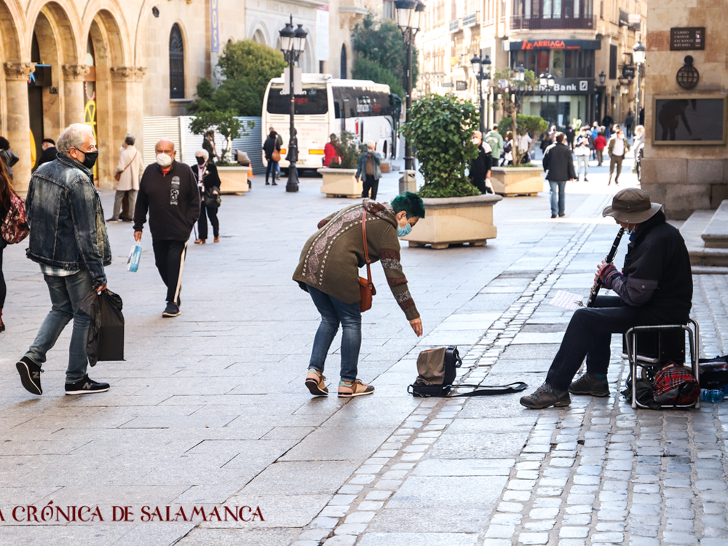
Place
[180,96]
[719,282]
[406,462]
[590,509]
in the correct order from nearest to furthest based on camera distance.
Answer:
[590,509] → [406,462] → [719,282] → [180,96]

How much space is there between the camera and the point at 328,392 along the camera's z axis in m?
7.22

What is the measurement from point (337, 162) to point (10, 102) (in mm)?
8077

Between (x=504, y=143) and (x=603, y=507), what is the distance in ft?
99.1

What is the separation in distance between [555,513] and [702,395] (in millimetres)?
2335

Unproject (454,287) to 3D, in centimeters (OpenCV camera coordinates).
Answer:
(101, 16, 1181)

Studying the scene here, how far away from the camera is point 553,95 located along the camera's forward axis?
70857 millimetres

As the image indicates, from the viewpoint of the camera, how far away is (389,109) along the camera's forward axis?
4409cm

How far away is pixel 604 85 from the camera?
70.5m

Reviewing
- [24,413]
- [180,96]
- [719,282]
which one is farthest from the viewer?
[180,96]

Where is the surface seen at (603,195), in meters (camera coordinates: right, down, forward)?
(5.86, -1.89, 25.79)

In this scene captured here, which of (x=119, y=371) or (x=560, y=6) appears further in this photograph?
(x=560, y=6)

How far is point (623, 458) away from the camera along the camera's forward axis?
17.9ft

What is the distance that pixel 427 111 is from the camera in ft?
52.2

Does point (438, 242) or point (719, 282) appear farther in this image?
point (438, 242)

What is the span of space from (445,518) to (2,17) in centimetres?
2295

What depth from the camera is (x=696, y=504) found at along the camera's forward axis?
4701 mm

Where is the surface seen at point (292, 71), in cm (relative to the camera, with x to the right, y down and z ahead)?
(-195, -548, 2875)

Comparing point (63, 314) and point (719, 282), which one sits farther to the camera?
point (719, 282)

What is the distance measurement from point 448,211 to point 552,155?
511 cm

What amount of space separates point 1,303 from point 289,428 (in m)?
4.46

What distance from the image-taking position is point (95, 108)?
3062cm

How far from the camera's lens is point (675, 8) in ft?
58.3
